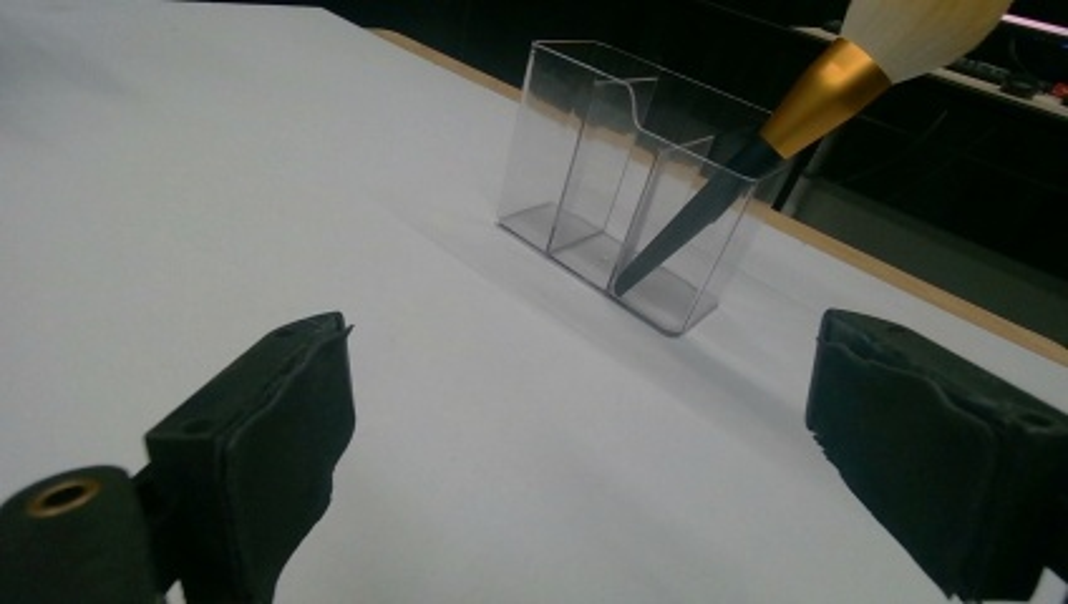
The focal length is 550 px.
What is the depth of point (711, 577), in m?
0.170
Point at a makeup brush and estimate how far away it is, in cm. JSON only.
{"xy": [905, 36], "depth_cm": 19.6}
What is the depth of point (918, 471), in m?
0.071
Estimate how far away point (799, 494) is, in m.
0.207
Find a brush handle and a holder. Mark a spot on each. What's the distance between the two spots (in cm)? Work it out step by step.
Brush handle: at (754, 159), depth ≈ 23.7 cm
Holder: at (628, 132), depth ≈ 24.3 cm
Offset in the image plane ≈ 5.5 cm
Depth offset = 24.3 - 23.7 = 0.6 cm
Straight-line distance = √(offset in the image plane² + depth offset²) = √(5.5² + 0.6²) = 5.5 cm
